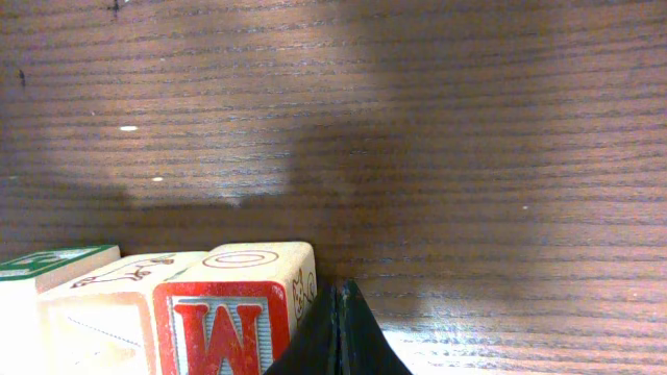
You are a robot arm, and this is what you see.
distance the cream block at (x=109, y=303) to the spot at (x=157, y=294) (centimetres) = 1.2
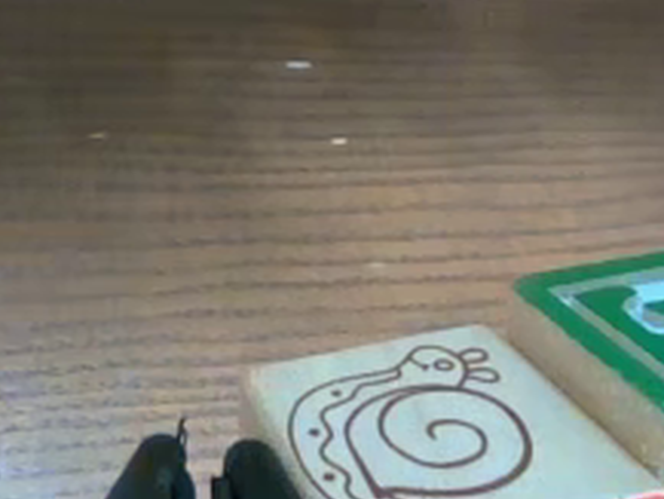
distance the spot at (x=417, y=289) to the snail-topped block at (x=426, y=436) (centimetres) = 12.5
